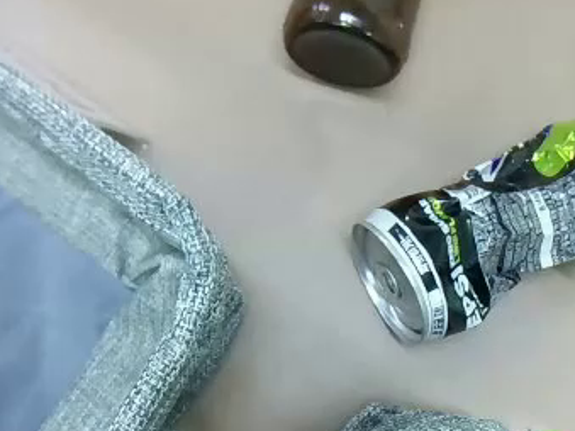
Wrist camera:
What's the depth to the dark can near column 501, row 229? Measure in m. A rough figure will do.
roughly 0.23 m
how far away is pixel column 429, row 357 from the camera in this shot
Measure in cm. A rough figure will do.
roughly 26 cm
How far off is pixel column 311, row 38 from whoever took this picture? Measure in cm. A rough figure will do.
roughly 25 cm
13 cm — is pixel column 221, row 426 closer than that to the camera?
nope
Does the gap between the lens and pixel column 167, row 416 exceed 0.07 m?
yep
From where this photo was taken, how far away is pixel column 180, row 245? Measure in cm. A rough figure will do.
roughly 16 cm
